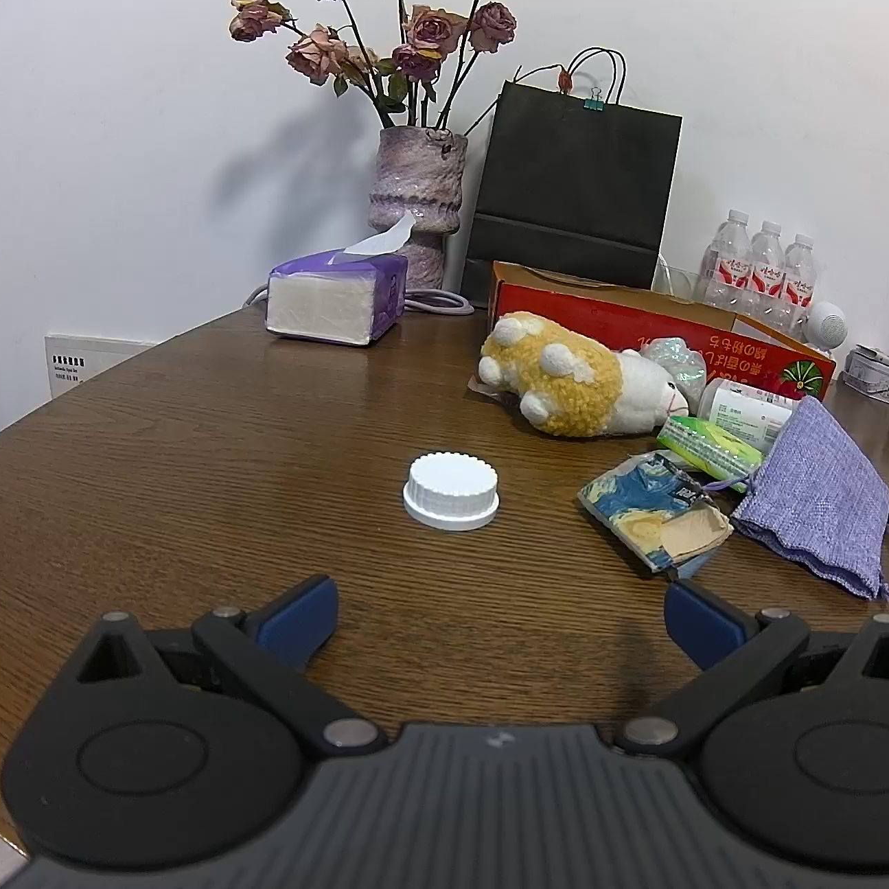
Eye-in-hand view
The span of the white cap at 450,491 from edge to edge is 4.0 centimeters.
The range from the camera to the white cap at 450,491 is 20.4 centimeters.
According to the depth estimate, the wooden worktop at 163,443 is 22.4 centimeters from the camera.
